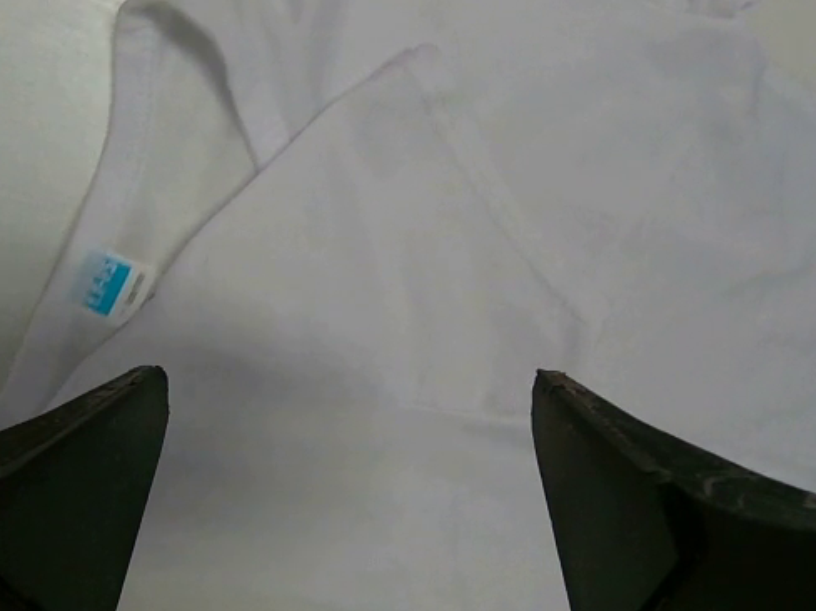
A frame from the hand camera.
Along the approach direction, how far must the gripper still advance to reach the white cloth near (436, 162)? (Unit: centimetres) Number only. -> 13.4
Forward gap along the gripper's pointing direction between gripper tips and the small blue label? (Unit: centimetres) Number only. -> 7.3
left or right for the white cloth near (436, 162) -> right
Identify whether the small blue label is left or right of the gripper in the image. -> left
